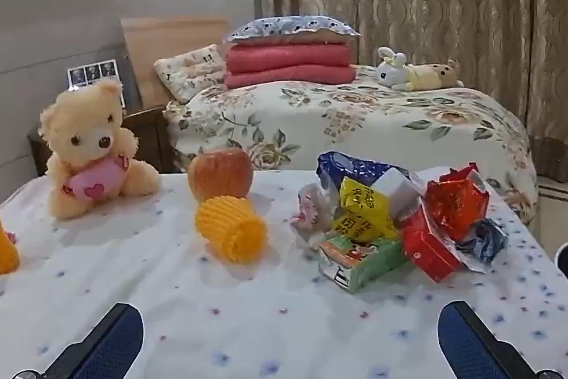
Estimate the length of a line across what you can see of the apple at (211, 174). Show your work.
Actual span ~ 9.1 cm
Edge pixels: (187, 178), (253, 170)
Span in the image = sqrt((253 - 187)**2 + (178 - 170)**2) = 66 px
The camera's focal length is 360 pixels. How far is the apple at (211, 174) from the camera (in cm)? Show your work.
Depth = focal length * actual span / span in the image = 360 * 9.1 / 66 = 49.6 cm
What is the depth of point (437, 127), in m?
0.981
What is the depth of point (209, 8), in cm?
204.8
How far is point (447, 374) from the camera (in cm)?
20.9
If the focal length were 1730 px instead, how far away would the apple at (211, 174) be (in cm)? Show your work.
Depth = focal length * actual span / span in the image = 1730 * 9.1 / 66 = 238.5 cm
